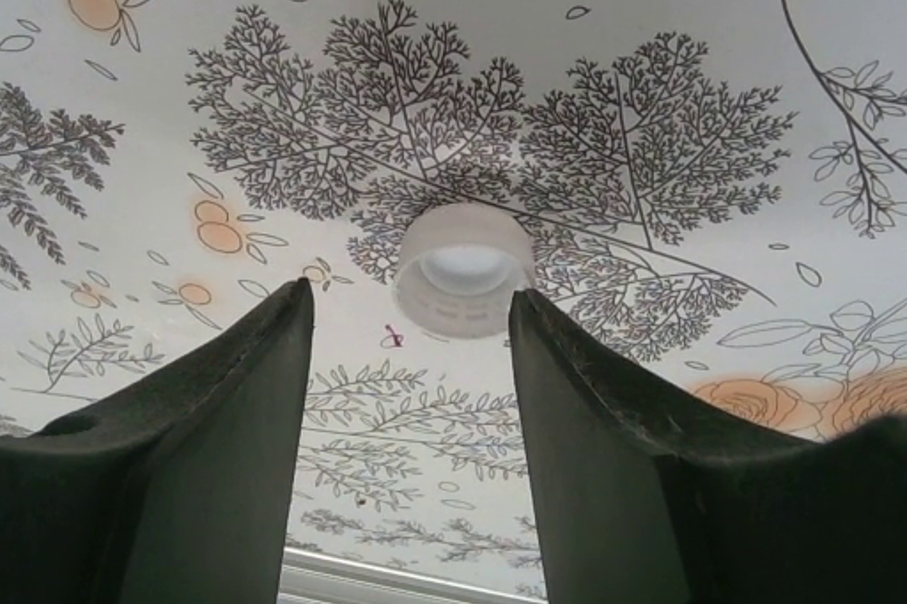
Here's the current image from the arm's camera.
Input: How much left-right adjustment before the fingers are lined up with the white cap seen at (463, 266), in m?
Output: right by 0.012
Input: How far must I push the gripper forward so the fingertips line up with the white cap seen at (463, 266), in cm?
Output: 0.9
